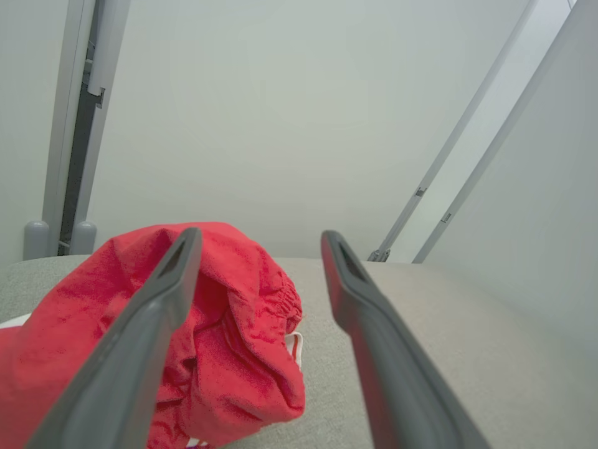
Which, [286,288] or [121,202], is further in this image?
[121,202]

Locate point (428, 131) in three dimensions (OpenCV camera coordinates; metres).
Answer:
(0.426, -0.311, 1.059)

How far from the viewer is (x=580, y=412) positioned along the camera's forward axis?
0.451 meters

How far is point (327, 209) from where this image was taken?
3.242 ft

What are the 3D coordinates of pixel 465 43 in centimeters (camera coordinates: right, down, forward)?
(47.8, -52.0, 91.0)

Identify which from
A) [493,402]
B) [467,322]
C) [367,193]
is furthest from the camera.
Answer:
[367,193]

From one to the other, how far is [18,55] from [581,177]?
43.59 inches

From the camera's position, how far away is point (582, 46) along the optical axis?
2.474 ft

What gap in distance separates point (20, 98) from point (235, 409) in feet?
1.735

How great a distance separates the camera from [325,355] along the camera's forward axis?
0.326 meters

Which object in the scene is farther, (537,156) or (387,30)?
(537,156)

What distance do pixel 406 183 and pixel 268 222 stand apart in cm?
57.5

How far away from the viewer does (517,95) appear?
2.902 feet

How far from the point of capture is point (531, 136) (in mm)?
839

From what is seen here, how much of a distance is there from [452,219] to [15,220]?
1.111 m

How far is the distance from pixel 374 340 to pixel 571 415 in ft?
1.835

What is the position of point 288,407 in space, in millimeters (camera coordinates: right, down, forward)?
(-6, 104, 173)

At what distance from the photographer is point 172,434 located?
172 millimetres

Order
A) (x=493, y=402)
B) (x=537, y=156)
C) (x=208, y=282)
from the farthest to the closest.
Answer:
(x=537, y=156) > (x=493, y=402) > (x=208, y=282)

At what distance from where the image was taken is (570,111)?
30.20 inches

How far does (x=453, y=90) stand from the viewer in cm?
101.1

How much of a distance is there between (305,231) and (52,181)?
68.3 cm

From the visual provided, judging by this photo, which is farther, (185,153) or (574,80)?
(574,80)
